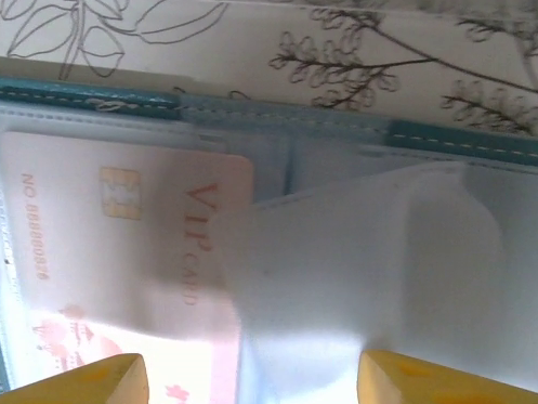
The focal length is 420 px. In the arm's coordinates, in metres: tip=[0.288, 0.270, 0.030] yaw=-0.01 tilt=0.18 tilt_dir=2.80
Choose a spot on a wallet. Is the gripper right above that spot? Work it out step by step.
Wallet: pixel (247, 243)
Where the gripper would land: (259, 346)
Error right in the picture ≈ -0.002 m
Error up in the picture ≈ 0.027 m
Picture right, in the arm's axes = (cos(yaw), sin(yaw)) = (cos(-0.01), sin(-0.01)) = (1.000, -0.010)
Picture up, in the arm's axes = (-sin(yaw), cos(yaw)) = (0.010, 1.000)
Move = error right · picture right + error up · picture up = -0.002 · (1.000, -0.010) + 0.027 · (0.010, 1.000) = (-0.002, 0.027) m
New position = tip + move = (0.288, 0.270) + (-0.002, 0.027) = (0.286, 0.297) m
Distance to move = √((-0.002)² + 0.027²) = 0.027 m
Lined up (within 0.02 m)? 0.027 ≥ 0.02, so no
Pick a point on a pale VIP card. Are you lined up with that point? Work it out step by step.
Pale VIP card: pixel (107, 218)
Where the gripper would land: (259, 346)
Error right in the picture ≈ -0.034 m
Error up in the picture ≈ 0.031 m
Picture right, in the arm's axes = (cos(yaw), sin(yaw)) = (cos(-0.01), sin(-0.01)) = (1.000, -0.010)
Picture up, in the arm's axes = (-sin(yaw), cos(yaw)) = (0.010, 1.000)
Move = error right · picture right + error up · picture up = -0.034 · (1.000, -0.010) + 0.031 · (0.010, 1.000) = (-0.034, 0.031) m
New position = tip + move = (0.288, 0.270) + (-0.034, 0.031) = (0.254, 0.301) m
Distance to move = √((-0.034)² + 0.031²) = 0.046 m
Lined up (within 0.02 m)? 0.046 ≥ 0.02, so no
